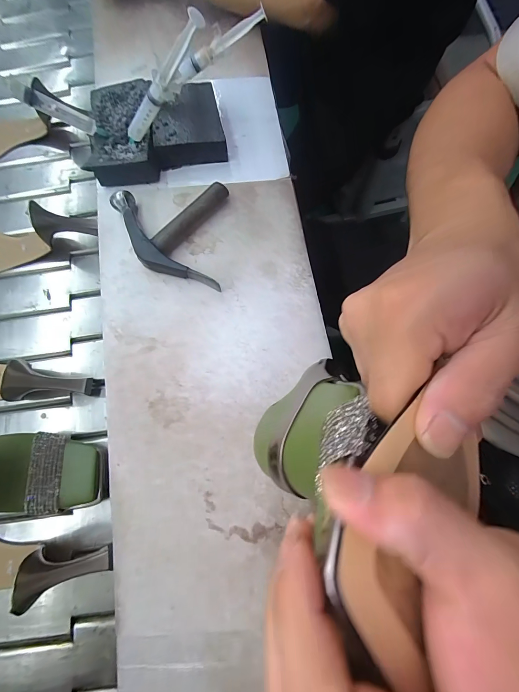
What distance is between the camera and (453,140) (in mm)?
231

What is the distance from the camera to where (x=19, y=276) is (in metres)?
0.442

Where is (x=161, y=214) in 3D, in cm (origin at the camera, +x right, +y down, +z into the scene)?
(-12.2, -16.4, 38.5)

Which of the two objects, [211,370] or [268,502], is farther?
[211,370]

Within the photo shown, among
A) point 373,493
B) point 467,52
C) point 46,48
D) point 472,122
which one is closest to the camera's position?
point 373,493

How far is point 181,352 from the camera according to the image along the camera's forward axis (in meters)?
0.348

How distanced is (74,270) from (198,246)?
19.7 centimetres

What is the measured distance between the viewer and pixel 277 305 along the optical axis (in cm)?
35.5

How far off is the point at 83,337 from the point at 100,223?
151mm

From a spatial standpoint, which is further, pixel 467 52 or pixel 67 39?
pixel 467 52

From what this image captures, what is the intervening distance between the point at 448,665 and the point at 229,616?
0.269 meters

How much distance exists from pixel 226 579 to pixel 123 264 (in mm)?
357

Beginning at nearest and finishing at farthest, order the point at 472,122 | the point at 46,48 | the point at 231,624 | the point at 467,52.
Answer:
the point at 472,122
the point at 231,624
the point at 46,48
the point at 467,52

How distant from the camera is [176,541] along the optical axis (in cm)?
30.3

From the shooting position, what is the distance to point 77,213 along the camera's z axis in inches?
18.31

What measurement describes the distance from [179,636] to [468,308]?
358 mm

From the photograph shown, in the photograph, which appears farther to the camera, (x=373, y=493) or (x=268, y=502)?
(x=268, y=502)

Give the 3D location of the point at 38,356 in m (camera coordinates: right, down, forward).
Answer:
(-0.298, 0.014, 0.417)

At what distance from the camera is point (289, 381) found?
0.338m

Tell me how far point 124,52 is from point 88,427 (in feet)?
1.931

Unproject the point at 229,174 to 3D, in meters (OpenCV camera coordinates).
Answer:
(-0.039, -0.222, 0.401)

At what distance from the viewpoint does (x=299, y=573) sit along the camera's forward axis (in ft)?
0.318

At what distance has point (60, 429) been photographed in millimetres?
389
